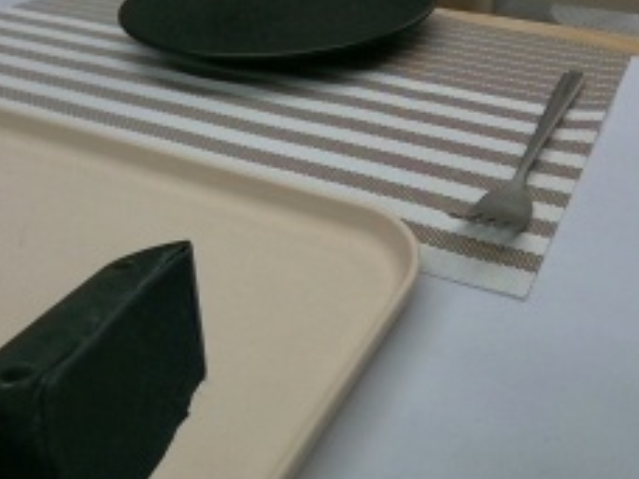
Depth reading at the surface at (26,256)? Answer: 24.8 centimeters.
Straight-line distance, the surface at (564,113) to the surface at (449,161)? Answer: 7.7 centimeters.
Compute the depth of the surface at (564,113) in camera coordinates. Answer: 30.3 centimeters.
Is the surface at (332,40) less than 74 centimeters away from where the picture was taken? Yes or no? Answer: Yes.
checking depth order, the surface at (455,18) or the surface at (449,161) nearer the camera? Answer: The surface at (449,161).
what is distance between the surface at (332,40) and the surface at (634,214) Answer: 22.1 centimeters.
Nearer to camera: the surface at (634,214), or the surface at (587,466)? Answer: The surface at (587,466).
